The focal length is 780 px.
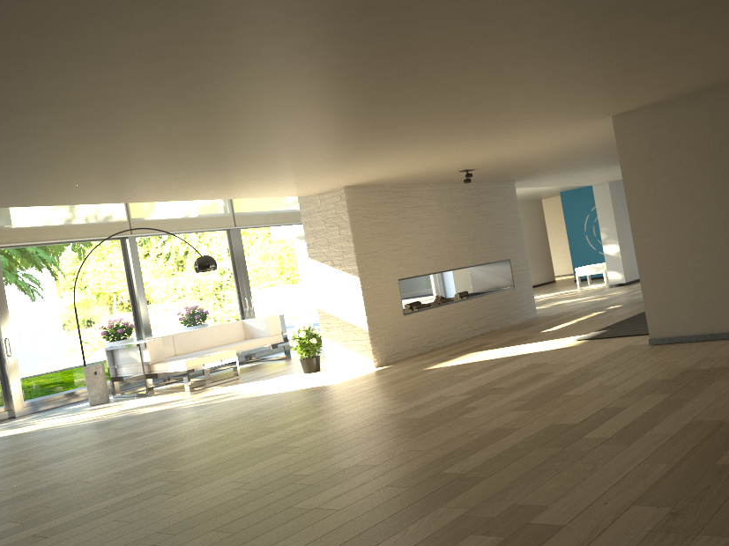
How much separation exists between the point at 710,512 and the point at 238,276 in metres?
10.3

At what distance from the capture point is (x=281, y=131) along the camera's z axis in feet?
16.1

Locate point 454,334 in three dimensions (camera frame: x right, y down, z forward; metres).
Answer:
(1.09, 0.74, 9.46)

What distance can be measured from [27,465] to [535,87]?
4.58 metres

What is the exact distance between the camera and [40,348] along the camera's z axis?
990cm

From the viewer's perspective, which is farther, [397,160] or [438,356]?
[438,356]

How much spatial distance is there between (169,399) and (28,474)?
3153 millimetres

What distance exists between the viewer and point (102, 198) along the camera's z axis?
6.39 metres

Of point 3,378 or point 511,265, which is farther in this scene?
point 511,265

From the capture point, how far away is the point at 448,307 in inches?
372

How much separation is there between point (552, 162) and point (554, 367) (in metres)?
3.85

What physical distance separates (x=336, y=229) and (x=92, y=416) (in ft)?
10.7

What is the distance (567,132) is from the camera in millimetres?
7023

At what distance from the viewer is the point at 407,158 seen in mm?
6965

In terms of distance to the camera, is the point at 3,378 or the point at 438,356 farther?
the point at 3,378

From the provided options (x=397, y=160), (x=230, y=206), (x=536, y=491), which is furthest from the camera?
(x=230, y=206)

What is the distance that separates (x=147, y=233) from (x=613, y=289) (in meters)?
8.11

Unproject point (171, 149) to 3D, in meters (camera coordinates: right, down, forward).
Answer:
(-1.20, -0.77, 4.89)

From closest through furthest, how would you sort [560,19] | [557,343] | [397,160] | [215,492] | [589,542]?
[589,542], [560,19], [215,492], [397,160], [557,343]

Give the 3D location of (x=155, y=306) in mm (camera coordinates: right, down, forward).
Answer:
(-2944, 479, 11138)

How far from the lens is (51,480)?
5.19 metres

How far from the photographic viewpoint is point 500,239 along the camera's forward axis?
10.6 metres

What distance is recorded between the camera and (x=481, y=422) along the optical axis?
4.62m
